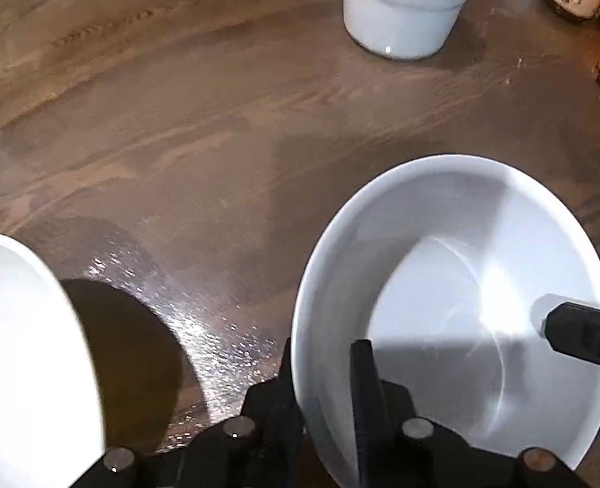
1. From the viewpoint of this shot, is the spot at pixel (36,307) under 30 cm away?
Yes
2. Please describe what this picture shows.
A dark gripper is positioned at the rim of a white bowl on a brown wooden surface, with other white objects partly visible nearby.
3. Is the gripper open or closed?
The gripper is open.
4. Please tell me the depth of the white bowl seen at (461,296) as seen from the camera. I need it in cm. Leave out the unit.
14.7
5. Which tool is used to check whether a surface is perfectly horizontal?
A spirit level
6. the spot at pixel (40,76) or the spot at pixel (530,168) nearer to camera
spot at pixel (530,168)
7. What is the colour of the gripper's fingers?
Black
